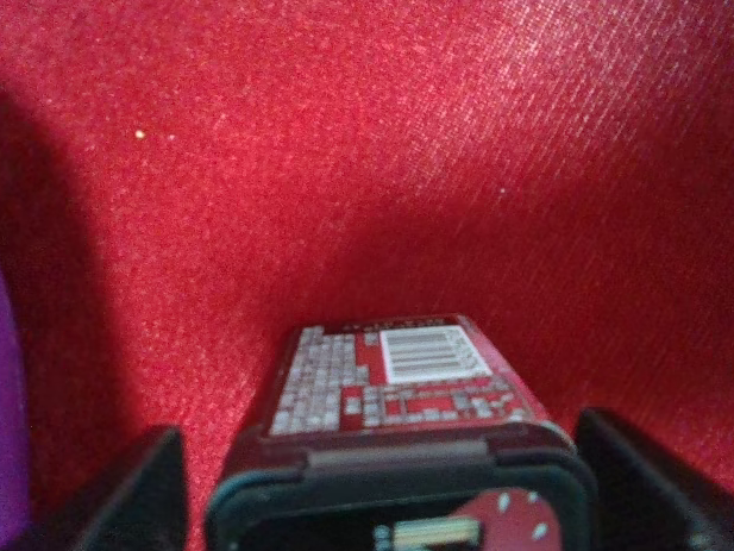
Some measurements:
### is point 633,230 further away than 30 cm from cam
No

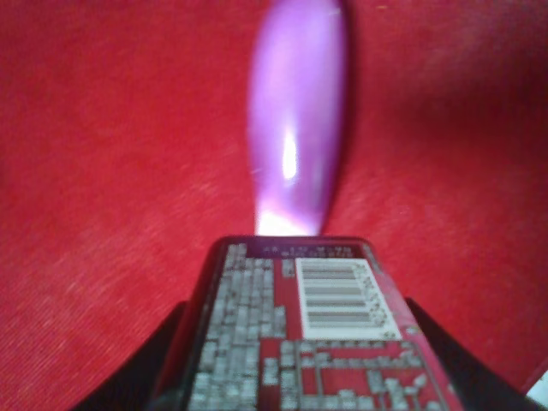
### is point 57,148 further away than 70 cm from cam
No

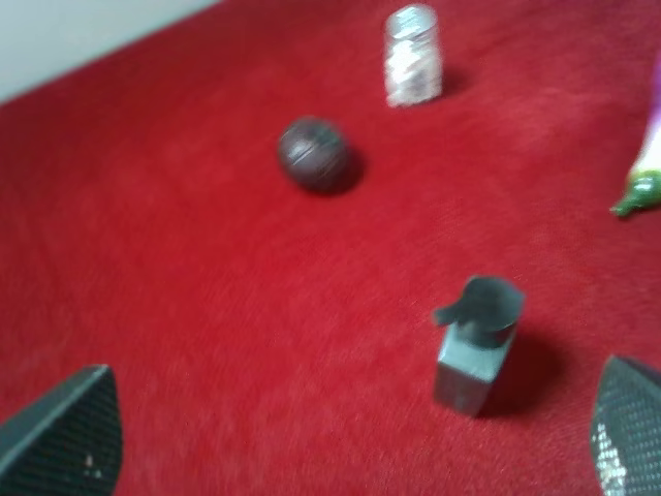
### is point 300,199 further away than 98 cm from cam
No

